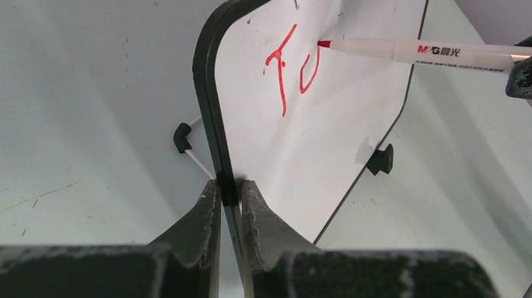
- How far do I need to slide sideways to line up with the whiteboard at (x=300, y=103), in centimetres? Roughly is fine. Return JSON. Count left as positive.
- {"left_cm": -3}
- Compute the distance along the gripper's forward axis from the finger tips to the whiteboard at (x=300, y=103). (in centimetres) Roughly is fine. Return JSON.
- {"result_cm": 5}
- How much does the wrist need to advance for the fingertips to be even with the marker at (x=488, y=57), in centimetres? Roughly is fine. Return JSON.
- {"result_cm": 3}
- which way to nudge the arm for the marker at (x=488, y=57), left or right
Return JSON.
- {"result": "right"}
